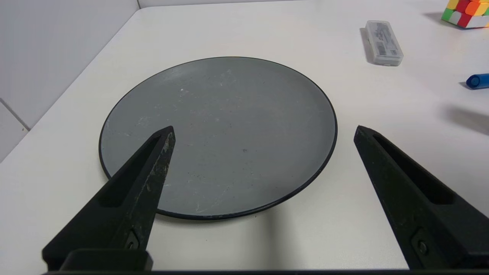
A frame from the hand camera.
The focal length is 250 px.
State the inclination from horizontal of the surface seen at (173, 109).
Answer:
6 deg.
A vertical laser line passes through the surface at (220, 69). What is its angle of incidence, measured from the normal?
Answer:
24 deg.
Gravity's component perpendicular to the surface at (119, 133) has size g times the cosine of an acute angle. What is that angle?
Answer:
32 deg.
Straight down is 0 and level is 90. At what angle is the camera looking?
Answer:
44 deg.
